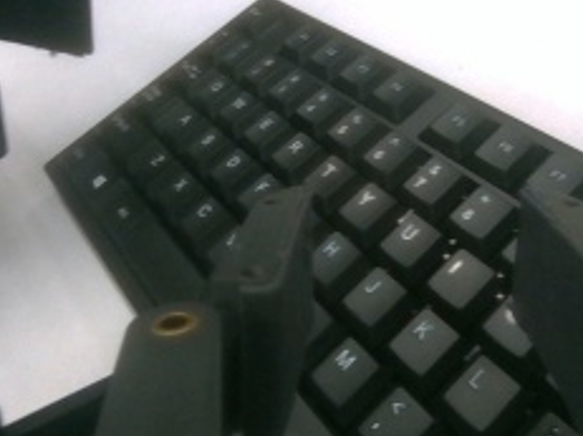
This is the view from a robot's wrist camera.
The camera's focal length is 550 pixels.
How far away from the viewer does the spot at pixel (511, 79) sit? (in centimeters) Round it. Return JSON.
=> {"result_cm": 20}
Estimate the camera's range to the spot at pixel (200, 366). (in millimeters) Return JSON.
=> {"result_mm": 61}
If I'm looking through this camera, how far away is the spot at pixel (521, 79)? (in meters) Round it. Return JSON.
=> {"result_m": 0.20}
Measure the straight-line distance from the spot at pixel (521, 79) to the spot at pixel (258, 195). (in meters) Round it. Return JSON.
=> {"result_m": 0.11}
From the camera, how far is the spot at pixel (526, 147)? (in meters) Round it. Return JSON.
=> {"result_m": 0.15}
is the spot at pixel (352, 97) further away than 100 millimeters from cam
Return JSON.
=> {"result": true}
